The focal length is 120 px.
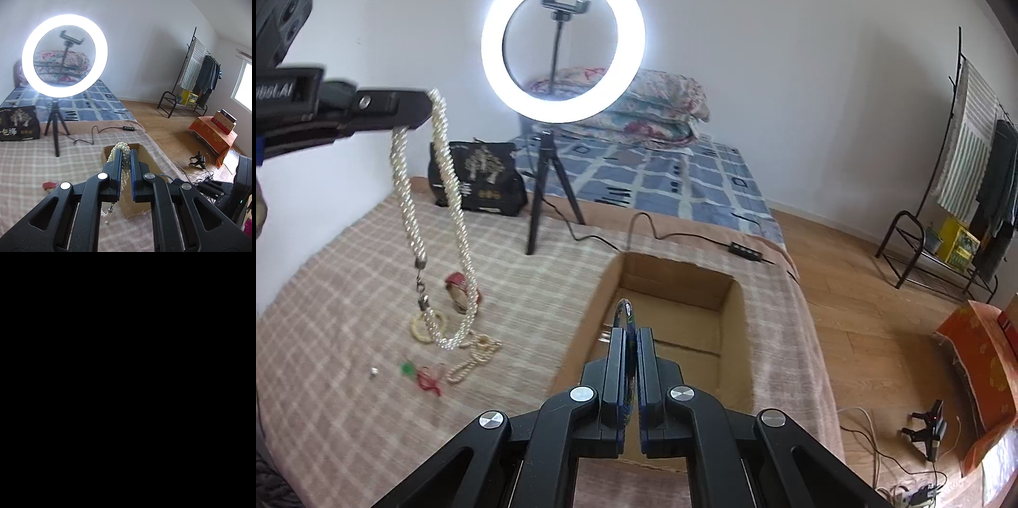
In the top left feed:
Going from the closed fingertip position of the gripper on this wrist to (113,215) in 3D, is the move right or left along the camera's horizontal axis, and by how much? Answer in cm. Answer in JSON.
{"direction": "left", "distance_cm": 3.5}

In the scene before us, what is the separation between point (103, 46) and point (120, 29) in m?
1.395

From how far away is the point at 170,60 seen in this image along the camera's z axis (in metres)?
1.781

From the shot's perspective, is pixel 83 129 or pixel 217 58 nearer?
pixel 83 129

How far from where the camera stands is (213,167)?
1081 millimetres

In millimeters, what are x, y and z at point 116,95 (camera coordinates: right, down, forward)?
(-143, -471, 1812)

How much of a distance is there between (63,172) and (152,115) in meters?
1.563

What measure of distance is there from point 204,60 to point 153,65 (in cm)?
103.6

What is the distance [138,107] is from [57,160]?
1.593m

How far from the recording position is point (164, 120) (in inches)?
67.51

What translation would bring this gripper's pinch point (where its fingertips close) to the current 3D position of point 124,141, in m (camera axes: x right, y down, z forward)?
(-0.006, 0.042, 0.430)

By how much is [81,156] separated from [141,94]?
1.764 meters

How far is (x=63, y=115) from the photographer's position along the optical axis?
1.995ft

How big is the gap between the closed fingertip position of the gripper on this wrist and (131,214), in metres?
0.214

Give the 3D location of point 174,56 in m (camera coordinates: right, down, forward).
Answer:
(0.869, -1.236, 1.762)

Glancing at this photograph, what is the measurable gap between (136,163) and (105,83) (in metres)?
1.669

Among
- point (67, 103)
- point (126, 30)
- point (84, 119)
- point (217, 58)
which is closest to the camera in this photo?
point (84, 119)

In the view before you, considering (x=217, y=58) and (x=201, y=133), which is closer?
(x=201, y=133)

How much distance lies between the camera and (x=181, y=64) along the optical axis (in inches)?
75.50

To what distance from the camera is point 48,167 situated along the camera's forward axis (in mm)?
322

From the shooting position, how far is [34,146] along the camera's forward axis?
0.359m

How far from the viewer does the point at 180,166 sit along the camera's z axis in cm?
98.0

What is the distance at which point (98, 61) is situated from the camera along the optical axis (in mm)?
300

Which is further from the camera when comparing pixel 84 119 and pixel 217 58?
pixel 217 58

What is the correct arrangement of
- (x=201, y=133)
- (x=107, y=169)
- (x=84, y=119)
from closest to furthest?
(x=107, y=169) < (x=84, y=119) < (x=201, y=133)

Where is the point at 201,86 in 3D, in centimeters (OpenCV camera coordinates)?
(139.3, -71.9, 178.3)

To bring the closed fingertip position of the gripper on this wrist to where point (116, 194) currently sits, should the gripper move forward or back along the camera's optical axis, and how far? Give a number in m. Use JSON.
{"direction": "back", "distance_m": 0.066}
